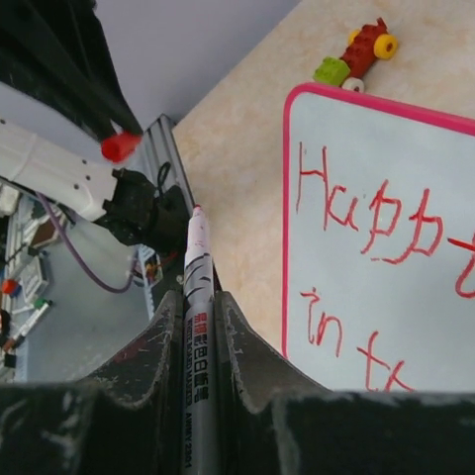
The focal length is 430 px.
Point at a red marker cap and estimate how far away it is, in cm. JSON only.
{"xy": [121, 143], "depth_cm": 23.1}
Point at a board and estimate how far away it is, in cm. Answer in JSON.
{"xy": [458, 223], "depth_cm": 21.2}
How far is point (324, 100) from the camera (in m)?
0.265
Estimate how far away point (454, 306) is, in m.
0.230
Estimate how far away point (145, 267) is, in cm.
69.8
